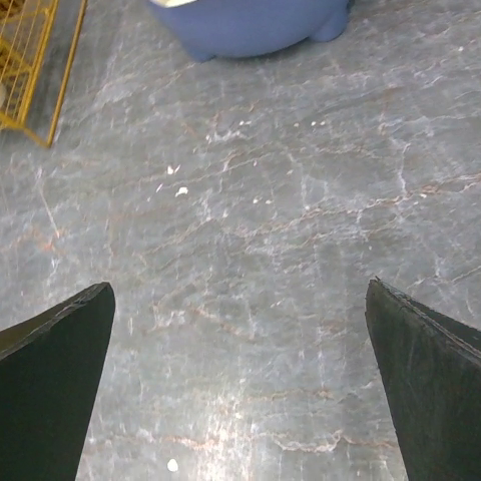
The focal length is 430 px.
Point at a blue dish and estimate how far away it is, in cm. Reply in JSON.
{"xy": [236, 29], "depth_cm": 32.6}
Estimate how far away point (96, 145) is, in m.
0.407
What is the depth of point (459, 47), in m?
0.325
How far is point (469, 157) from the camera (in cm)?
29.4
